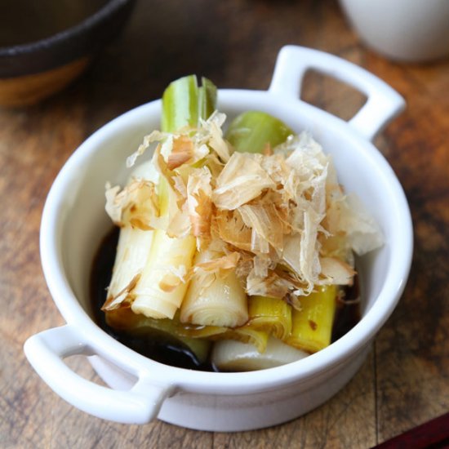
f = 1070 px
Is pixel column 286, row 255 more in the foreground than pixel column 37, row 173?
Yes
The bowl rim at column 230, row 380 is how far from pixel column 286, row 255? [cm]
4.6
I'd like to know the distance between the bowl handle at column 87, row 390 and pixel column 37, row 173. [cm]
14.4
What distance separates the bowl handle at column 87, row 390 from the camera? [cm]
30.3
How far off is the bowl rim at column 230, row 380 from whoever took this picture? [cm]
30.9
